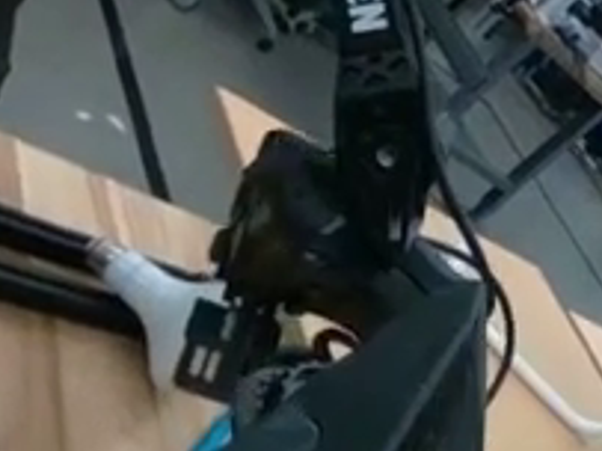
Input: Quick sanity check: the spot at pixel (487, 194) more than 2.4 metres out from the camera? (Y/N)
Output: Y
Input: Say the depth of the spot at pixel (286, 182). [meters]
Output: About 0.54 metres
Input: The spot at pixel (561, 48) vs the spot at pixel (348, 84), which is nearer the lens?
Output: The spot at pixel (348, 84)
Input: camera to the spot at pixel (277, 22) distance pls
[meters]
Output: About 4.05 metres
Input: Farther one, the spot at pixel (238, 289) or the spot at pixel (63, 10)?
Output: The spot at pixel (63, 10)
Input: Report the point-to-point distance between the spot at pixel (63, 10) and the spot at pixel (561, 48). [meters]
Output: About 1.69 metres
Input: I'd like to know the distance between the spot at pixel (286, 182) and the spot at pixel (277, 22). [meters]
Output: About 3.61 metres
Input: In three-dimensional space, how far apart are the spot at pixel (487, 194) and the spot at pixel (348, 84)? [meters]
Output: About 3.51 metres
